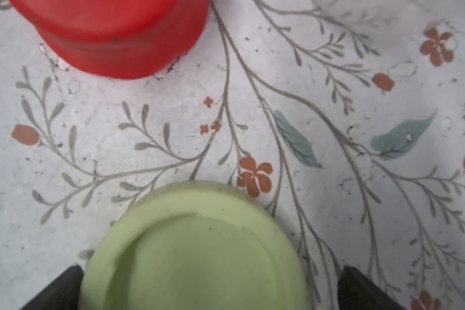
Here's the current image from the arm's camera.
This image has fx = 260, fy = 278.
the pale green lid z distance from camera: 93 mm
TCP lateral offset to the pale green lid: Left: 7 mm
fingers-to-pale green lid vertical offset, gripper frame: Down: 3 mm
